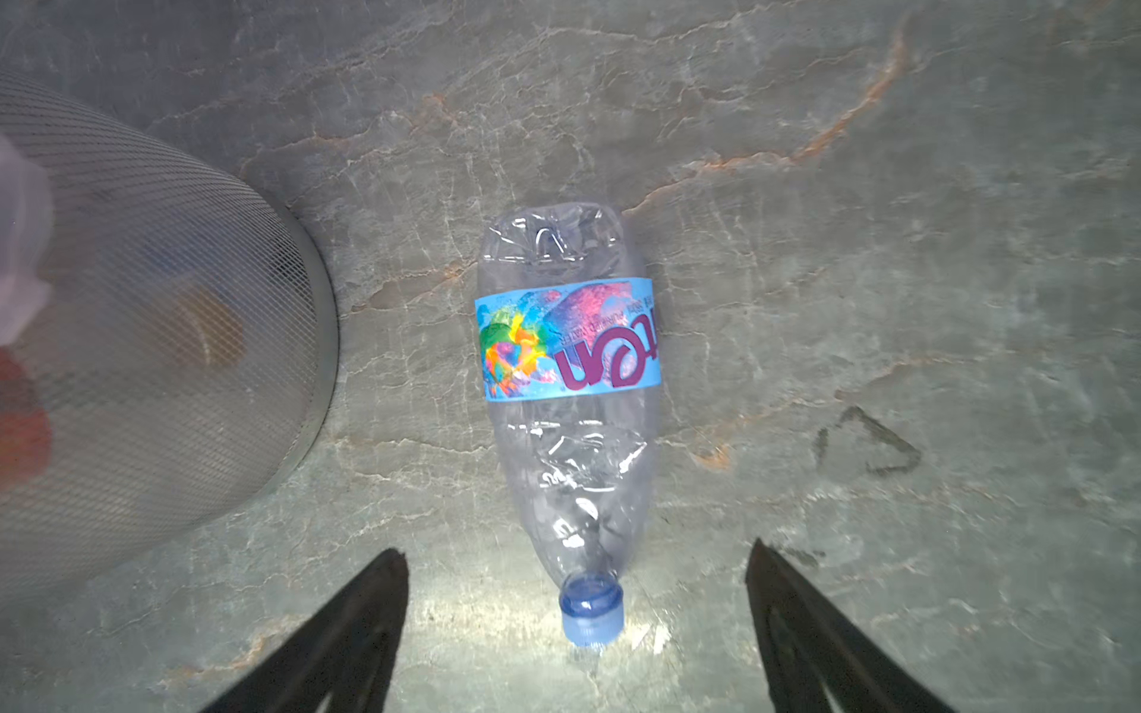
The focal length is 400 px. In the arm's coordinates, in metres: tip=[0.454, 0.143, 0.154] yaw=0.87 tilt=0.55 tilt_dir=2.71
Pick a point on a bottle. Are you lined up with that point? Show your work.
Bottle: pixel (564, 305)
Spot straight below the gripper: (608, 473)
Gap right in the picture ≈ -0.019 m
Gap up in the picture ≈ 0.073 m
Picture right, in the arm's axes = (cos(yaw), sin(yaw)) = (cos(0.87), sin(0.87)) = (0.645, 0.764)
Picture up, in the arm's axes = (-sin(yaw), cos(yaw)) = (-0.764, 0.645)
Move = gap right × picture right + gap up × picture up = -0.019 × (0.645, 0.764) + 0.073 × (-0.764, 0.645) = (-0.068, 0.033) m
Goal = tip + move = (0.454, 0.143) + (-0.068, 0.033) = (0.386, 0.176) m
Distance to move = √((-0.068)² + 0.033²) = 0.076 m
Lined up (within 0.02 m)? 0.076 ≥ 0.02, so no
